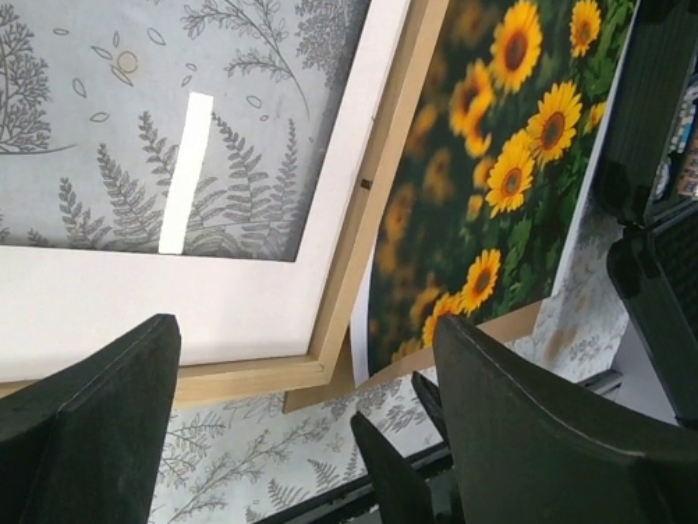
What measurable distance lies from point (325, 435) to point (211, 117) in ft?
0.728

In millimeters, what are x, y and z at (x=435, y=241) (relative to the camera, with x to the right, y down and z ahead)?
(54, -13, 385)

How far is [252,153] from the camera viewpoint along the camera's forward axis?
257 millimetres

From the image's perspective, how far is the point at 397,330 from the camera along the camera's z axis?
1.259ft

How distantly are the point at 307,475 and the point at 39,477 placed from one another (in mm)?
324

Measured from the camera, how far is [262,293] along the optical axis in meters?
0.287

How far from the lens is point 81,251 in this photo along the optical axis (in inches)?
8.47

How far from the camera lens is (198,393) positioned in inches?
10.44

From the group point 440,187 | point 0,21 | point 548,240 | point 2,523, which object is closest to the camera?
point 2,523

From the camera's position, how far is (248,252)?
0.275m

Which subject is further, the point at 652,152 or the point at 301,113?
the point at 652,152

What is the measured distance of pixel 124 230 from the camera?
0.225 meters

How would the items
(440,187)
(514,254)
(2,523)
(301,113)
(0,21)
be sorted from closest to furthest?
(2,523)
(0,21)
(301,113)
(440,187)
(514,254)

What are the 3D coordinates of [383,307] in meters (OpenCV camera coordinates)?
(0.020, 0.027, 0.366)

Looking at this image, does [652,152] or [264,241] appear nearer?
[264,241]

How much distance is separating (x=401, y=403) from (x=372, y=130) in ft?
0.713

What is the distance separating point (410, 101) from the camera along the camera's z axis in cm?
29.5

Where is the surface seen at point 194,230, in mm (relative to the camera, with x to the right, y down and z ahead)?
(-65, -13, 249)

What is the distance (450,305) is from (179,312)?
0.224 m

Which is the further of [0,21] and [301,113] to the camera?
[301,113]

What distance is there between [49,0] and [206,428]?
20.4cm

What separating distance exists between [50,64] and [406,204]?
21.1cm

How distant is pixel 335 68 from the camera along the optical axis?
274 mm
